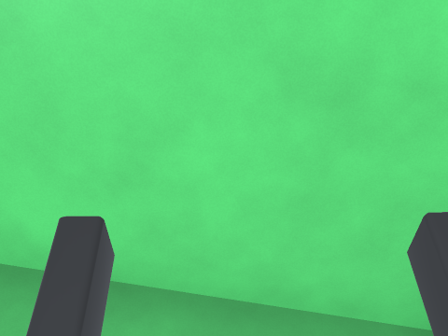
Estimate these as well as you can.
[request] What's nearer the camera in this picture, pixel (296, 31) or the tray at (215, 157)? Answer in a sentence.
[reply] Of pixel (296, 31) and the tray at (215, 157), the shallower in depth is pixel (296, 31).
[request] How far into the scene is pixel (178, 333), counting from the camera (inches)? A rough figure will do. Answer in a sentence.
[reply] From where the picture was taken, pixel (178, 333) is about 10 inches away.
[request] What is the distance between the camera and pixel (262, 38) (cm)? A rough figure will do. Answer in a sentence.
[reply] Pixel (262, 38) lies at roughly 21 centimetres from the camera.
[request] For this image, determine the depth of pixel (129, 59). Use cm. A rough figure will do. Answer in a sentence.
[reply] The z-distance from the camera to pixel (129, 59) is 21 centimetres.
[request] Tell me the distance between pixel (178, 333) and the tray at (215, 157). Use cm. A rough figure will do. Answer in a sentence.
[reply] Going straight from pixel (178, 333) to the tray at (215, 157) covers 10 centimetres.
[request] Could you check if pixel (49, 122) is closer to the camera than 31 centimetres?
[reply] Yep.
